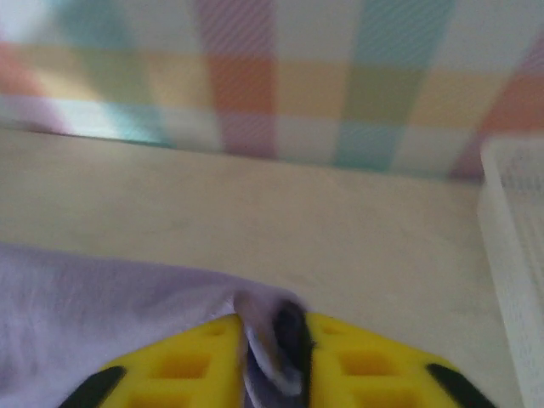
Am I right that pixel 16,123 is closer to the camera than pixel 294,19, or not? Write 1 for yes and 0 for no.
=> 0
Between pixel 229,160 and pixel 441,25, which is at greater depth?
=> Pixel 229,160.
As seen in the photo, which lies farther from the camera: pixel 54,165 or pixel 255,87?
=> Pixel 54,165.
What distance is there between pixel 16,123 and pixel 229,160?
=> 0.382 m.
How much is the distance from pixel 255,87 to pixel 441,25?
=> 0.216 m.
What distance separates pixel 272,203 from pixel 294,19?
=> 0.233 m.
